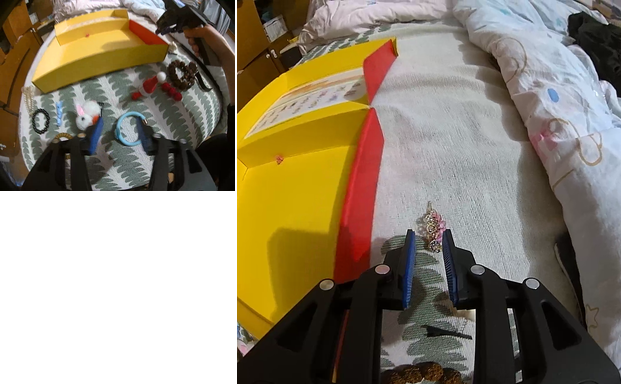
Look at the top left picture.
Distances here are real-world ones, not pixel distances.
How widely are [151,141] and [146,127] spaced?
0.070 ft

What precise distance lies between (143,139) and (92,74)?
0.16m

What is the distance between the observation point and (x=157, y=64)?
207mm

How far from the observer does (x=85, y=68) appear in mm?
169

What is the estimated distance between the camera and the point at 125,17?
11.59 inches

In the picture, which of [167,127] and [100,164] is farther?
[167,127]

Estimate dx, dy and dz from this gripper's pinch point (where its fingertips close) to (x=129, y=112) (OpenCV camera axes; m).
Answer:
(0.021, -0.004, 0.037)

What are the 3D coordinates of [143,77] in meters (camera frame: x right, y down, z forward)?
(0.057, -0.040, 0.193)

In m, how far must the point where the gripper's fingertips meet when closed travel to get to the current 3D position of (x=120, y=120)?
0.03

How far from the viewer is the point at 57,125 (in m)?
0.16

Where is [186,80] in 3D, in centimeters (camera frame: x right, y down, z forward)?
(18.7, -4.4, 19.3)

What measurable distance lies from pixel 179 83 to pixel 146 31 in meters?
0.18

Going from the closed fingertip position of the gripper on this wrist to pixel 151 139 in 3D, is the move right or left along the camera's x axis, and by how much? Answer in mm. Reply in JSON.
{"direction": "right", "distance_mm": 31}

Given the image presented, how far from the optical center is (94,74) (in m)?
0.19

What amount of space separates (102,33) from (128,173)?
1.461 ft

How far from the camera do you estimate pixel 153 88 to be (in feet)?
0.50

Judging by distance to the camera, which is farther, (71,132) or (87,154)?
(71,132)

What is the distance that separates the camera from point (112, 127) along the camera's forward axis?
0.16m

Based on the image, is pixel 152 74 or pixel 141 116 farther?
pixel 152 74

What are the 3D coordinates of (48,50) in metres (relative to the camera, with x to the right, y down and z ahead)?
(-0.230, -0.151, 0.208)

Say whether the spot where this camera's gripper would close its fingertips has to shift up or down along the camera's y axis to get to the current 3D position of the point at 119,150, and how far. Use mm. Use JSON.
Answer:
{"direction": "down", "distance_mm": 61}

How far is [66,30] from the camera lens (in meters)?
0.27

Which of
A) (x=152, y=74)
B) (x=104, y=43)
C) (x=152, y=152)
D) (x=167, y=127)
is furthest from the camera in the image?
(x=104, y=43)

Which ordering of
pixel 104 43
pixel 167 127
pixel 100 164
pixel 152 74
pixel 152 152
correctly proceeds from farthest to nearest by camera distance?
pixel 104 43 > pixel 152 74 > pixel 167 127 > pixel 100 164 > pixel 152 152

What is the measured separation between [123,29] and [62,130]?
1.384ft

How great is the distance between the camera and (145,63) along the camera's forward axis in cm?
19.9

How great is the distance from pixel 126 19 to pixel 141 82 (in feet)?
1.01
